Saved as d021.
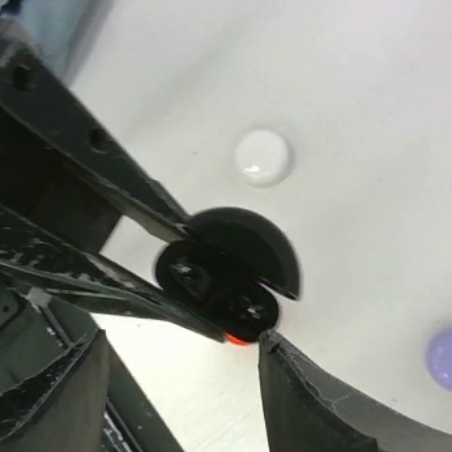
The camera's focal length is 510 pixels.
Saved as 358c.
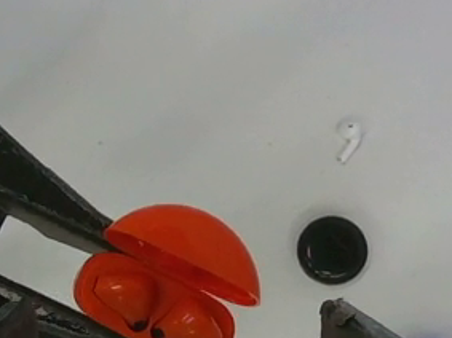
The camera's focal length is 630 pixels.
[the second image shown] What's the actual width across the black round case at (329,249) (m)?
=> 0.049 metres
